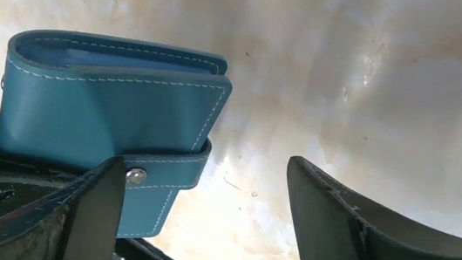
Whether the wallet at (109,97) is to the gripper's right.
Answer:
No.
